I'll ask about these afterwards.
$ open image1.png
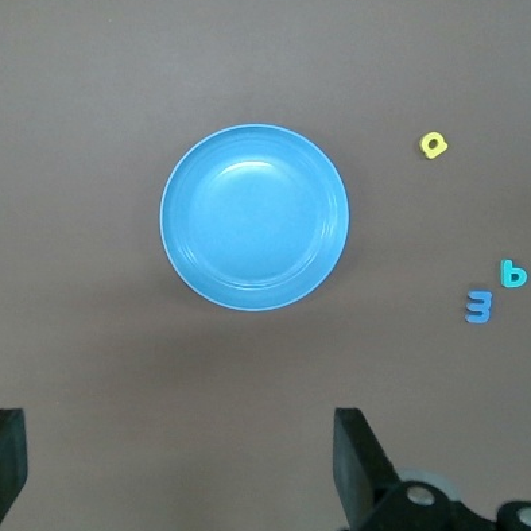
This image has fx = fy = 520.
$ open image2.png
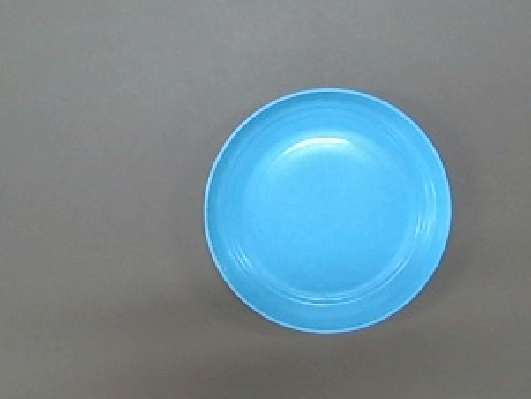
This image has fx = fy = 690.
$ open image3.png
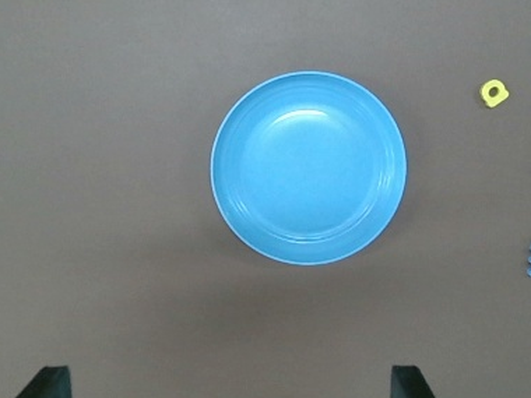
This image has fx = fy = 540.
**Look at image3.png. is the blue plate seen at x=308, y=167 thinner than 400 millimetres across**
Yes.

